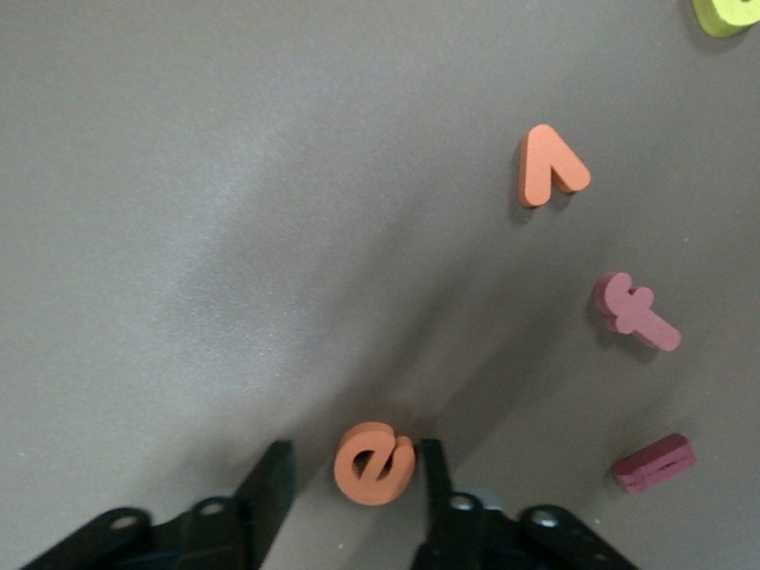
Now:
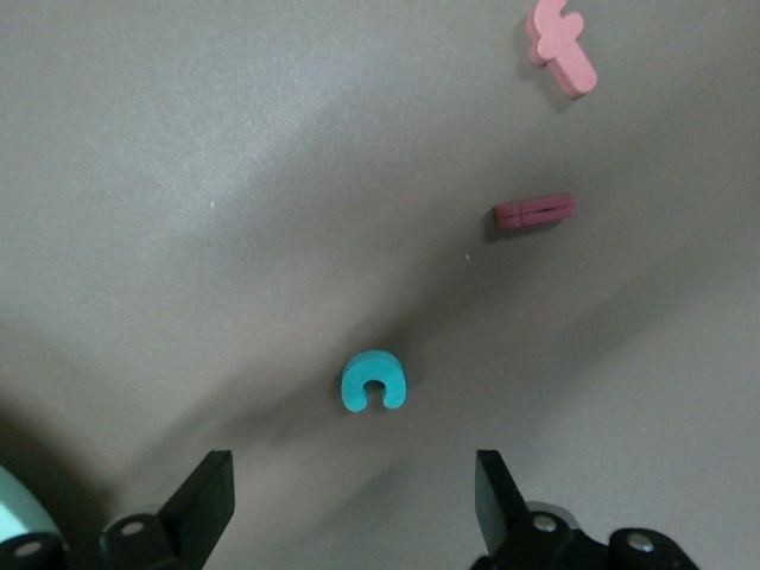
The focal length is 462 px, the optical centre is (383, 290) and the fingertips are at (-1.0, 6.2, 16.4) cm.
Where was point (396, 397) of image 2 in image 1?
out of view
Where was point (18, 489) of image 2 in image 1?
out of view
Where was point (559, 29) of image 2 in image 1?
[632, 304]
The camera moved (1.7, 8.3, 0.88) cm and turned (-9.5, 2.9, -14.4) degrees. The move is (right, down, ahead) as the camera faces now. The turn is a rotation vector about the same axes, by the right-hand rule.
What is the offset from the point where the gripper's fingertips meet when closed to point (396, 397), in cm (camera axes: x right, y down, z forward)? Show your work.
In image 1: out of view, so can't triangulate
Estimated depth ≈ 17.3 cm
Right of the camera = (x - centre x) * depth / focal length = (396 - 383) * 17.3 / 462 = 0.5 cm
Down from the camera = (y - centre y) * depth / focal length = (397 - 290) * 17.3 / 462 = 4.0 cm
Offset = (right, down, depth) - fingertips = (0.5, 4.0, 17.3) - (-1.0, 6.2, 16.4) = (1.5, -2.2, 0.9) cm
Would the fingertips close on that exact spot? no
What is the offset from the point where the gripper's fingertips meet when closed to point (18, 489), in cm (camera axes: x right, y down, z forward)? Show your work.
In image 1: out of view, so can't triangulate
Estimated depth ≈ 15.1 cm
Right of the camera ≈ -12.1 cm
Down from the camera ≈ 6.6 cm
Offset = (right, down, depth) - fingertips = (-12.1, 6.6, 15.1) - (-1.0, 6.2, 16.4) = (-11.1, 0.4, -1.3) cm
Would the fingertips close on that exact spot? no
